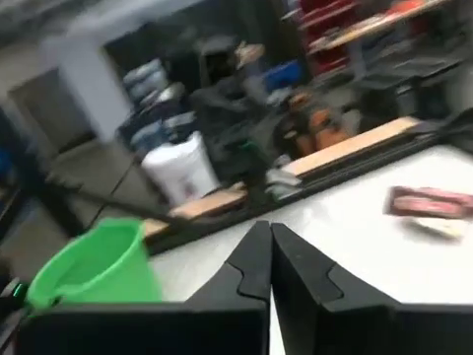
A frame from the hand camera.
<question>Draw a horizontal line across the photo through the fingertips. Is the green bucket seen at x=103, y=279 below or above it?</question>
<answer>below</answer>
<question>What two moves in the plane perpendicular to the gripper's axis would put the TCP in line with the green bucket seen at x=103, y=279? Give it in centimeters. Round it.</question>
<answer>left by 18 centimeters, down by 20 centimeters</answer>
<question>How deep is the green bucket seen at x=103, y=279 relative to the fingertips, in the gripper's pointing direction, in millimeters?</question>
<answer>228 millimeters</answer>
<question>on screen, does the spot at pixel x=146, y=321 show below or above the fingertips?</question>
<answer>below</answer>
